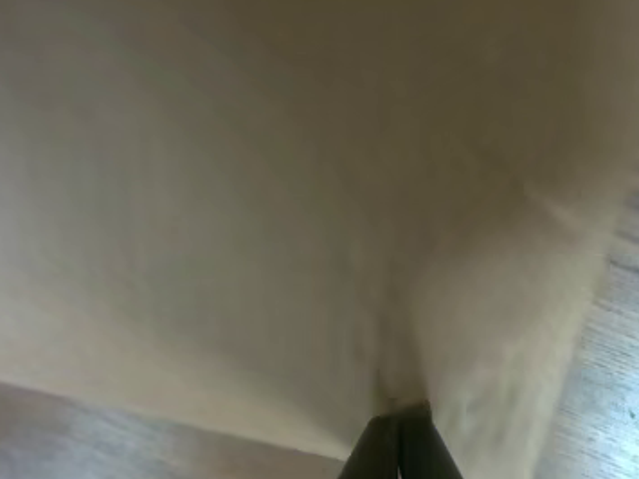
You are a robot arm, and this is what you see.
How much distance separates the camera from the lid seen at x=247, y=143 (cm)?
Approx. 19.7 centimetres.
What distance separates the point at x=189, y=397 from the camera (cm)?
Approx. 25.3 centimetres.
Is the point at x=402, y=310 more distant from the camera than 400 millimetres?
No.
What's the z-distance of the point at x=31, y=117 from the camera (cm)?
Approx. 22.3 centimetres.
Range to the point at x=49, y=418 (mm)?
Approx. 297 millimetres.
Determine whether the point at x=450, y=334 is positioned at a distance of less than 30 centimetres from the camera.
Yes.
